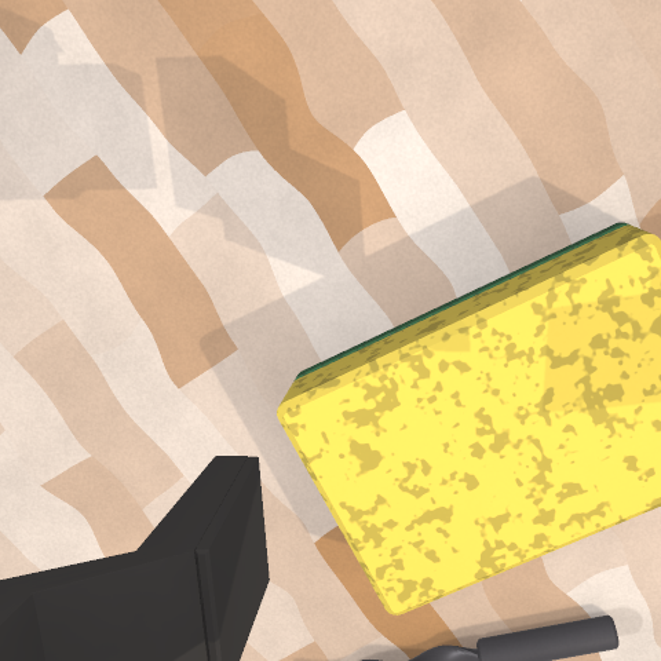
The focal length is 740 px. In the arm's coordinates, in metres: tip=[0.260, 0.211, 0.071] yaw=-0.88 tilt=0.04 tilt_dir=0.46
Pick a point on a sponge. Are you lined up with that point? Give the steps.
Sponge: at (515, 419)
Spot straight below the gripper: (489, 399)
Gap right in the image ≈ 0.006 m
Gap up in the image ≈ -0.005 m
Image right, in the arm's axes = (cos(yaw), sin(yaw)) = (cos(-0.88), sin(-0.88)) = (0.637, -0.771)
Image up, in the arm's axes = (-sin(yaw), cos(yaw)) = (0.771, 0.637)
Move = gap right × image right + gap up × image up = 0.006 × (0.637, -0.771) + (-0.005) × (0.771, 0.637) = (0.000, -0.008) m
Target = tip + move = (0.260, 0.211) + (0.000, -0.008) = (0.260, 0.203) m
Distance to move = √(0.000² + (-0.008)²) = 0.008 m
Lined up (within 0.02 m)? 0.008 < 0.02, so yes
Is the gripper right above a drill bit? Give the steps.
Drill bit: at (534, 643)
Spot straight below the gripper: (489, 399)
Gap right in the image ≈ 0.014 m
Gap up in the image ≈ -0.077 m
Image right, in the arm's axes = (cos(yaw), sin(yaw)) = (cos(-0.88), sin(-0.88)) = (0.637, -0.771)
Image up, in the arm's axes = (-sin(yaw), cos(yaw)) = (0.771, 0.637)
Move = gap right × image right + gap up × image up = 0.014 × (0.637, -0.771) + (-0.077) × (0.771, 0.637) = (-0.050, -0.060) m
Target = tip + move = (0.260, 0.211) + (-0.050, -0.060) = (0.210, 0.151) m
Distance to move = √((-0.050)² + (-0.060)²) = 0.078 m
Lined up (within 0.02 m)? 0.078 ≥ 0.02, so no
